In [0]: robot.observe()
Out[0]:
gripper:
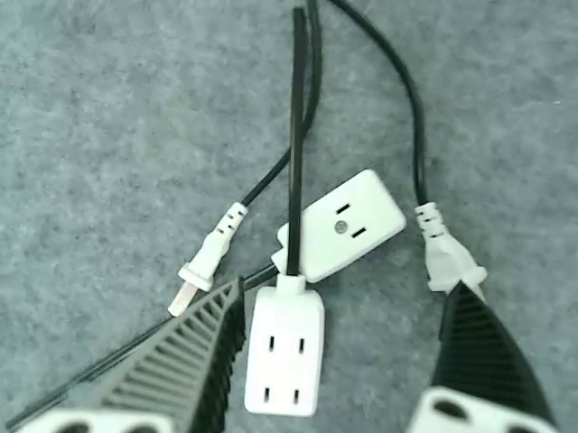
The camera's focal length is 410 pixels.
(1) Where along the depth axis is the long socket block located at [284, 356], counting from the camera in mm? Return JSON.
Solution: {"value_mm": 166}
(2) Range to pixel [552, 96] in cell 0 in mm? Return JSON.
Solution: {"value_mm": 205}
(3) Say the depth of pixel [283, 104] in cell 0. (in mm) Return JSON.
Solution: {"value_mm": 197}
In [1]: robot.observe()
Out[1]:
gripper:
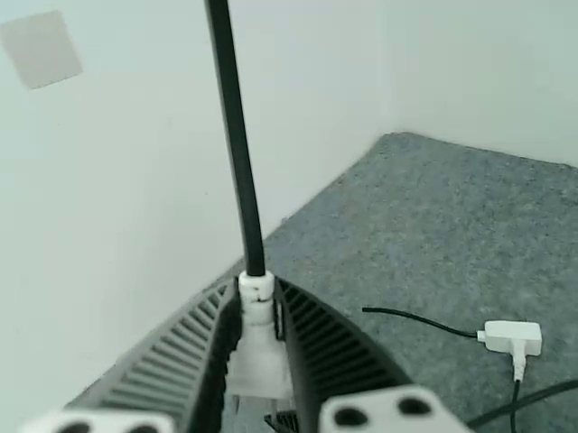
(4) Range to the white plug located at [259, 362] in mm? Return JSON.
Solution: {"value_mm": 127}
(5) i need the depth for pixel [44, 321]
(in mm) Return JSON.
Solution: {"value_mm": 457}
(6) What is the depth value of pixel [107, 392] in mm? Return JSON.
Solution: {"value_mm": 79}
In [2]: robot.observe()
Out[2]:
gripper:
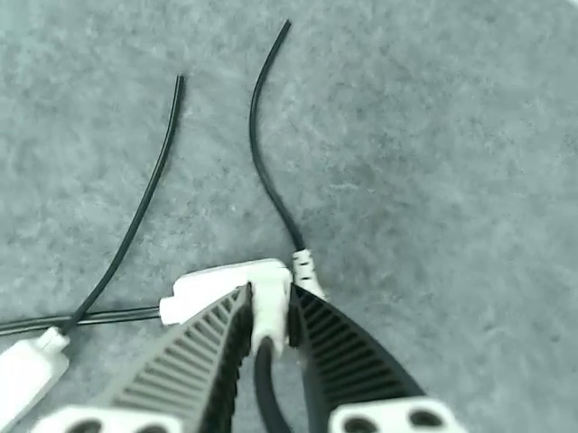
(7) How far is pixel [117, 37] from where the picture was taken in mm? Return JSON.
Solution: {"value_mm": 185}
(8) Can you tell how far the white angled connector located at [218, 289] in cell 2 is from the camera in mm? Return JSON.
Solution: {"value_mm": 174}
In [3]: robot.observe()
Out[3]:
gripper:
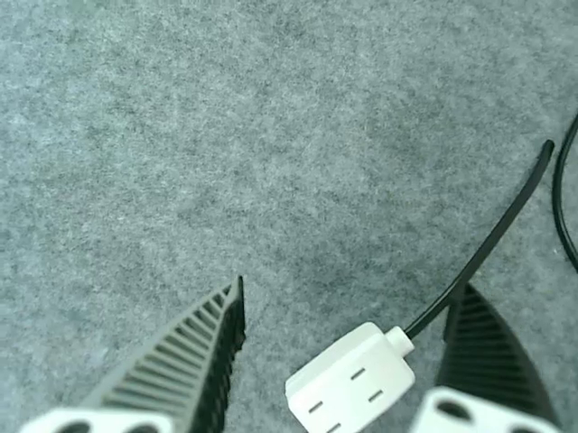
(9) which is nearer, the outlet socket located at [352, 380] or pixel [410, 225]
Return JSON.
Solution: {"value": "outlet socket located at [352, 380]"}
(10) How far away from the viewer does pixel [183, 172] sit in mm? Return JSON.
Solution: {"value_mm": 192}
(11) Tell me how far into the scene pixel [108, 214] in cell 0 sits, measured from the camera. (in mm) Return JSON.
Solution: {"value_mm": 187}
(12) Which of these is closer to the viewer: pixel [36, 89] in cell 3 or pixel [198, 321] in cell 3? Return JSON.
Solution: {"value": "pixel [198, 321] in cell 3"}
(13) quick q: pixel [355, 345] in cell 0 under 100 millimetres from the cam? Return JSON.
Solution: {"value": false}
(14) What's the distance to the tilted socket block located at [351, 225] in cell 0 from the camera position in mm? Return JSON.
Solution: {"value_mm": 177}
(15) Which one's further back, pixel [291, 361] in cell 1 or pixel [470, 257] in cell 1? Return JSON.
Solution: {"value": "pixel [470, 257] in cell 1"}
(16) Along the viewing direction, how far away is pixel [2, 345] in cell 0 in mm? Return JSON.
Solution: {"value_mm": 180}
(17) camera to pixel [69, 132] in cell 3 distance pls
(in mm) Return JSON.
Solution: {"value_mm": 189}
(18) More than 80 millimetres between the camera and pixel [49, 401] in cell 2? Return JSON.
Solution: {"value": true}
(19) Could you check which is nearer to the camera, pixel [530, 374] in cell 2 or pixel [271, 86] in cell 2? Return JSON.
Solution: {"value": "pixel [271, 86] in cell 2"}
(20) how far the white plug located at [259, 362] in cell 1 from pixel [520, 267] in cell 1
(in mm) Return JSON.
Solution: {"value_mm": 477}
